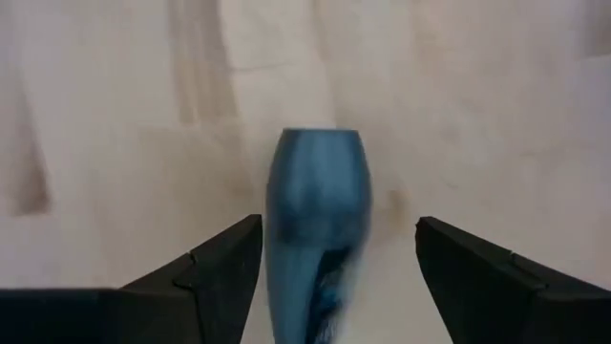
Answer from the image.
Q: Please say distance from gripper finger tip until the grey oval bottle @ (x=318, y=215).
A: Around 0.8 cm, I'd say.
